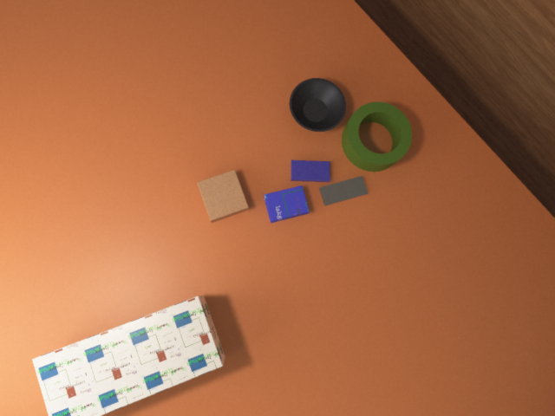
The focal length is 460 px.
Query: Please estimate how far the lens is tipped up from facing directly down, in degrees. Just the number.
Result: 11
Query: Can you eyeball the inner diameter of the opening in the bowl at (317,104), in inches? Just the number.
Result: 3.7
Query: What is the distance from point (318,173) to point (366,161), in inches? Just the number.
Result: 3.4
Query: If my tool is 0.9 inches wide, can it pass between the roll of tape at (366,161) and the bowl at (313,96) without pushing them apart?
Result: No
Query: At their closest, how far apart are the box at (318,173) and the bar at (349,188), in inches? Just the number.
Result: 0.2
